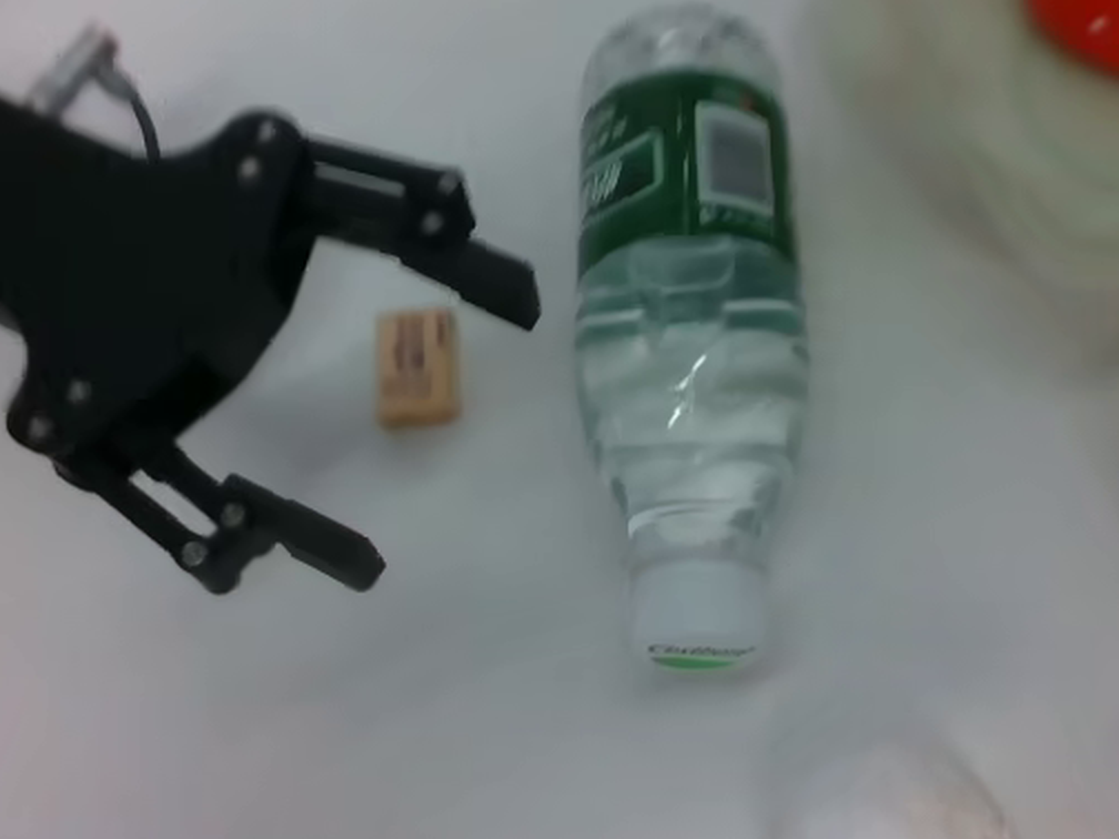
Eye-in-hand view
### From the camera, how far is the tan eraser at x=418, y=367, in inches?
Close to 15.0 in.

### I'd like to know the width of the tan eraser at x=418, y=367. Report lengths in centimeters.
I'd put it at 2.4 cm.

